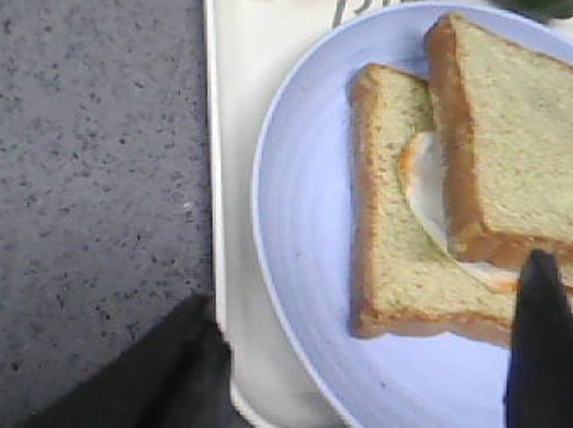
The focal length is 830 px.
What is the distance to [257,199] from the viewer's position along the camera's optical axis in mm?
295

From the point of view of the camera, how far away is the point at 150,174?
12.87 inches

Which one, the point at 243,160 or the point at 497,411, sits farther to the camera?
the point at 243,160

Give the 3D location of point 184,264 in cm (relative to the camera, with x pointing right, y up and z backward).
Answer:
(-3.7, -1.8, -31.8)

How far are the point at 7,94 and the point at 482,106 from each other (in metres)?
0.175

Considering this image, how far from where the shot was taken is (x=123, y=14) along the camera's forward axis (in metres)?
0.348

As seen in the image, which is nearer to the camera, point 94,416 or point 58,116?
point 94,416

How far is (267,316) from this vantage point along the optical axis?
0.318 metres

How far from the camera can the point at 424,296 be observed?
30.6 cm

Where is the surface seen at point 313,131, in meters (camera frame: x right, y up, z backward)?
(0.011, 0.035, -0.352)

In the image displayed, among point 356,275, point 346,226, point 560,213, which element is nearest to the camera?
point 560,213

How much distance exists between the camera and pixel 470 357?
32.3cm

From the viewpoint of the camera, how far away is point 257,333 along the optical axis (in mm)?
314

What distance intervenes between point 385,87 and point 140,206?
0.358 ft

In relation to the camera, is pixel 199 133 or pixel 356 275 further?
pixel 199 133

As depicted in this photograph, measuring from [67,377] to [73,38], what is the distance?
0.433 ft

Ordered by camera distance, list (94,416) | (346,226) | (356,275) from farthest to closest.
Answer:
(346,226)
(356,275)
(94,416)

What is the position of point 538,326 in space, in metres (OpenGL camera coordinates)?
(0.035, -0.016, -0.114)

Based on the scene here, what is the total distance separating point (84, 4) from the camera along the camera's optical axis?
34.4 centimetres

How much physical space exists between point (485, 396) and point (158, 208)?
14.4 centimetres

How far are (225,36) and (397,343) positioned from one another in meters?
0.148

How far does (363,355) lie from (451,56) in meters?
0.120

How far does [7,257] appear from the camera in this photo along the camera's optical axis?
29.9 cm
